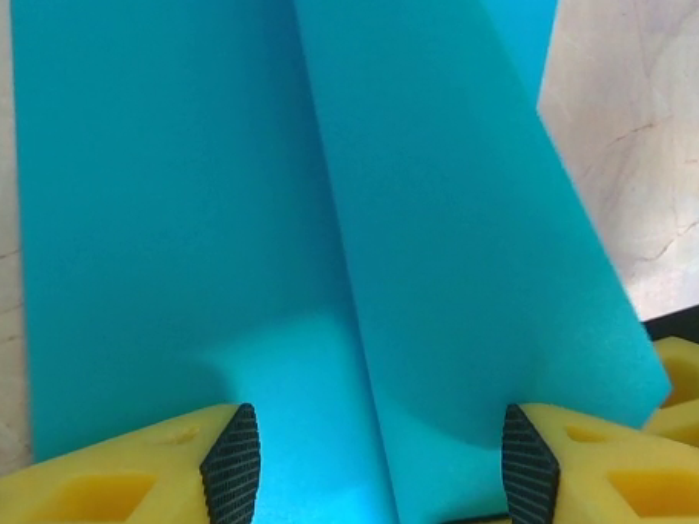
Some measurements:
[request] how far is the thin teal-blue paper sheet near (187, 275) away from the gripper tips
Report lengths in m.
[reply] 0.038 meters
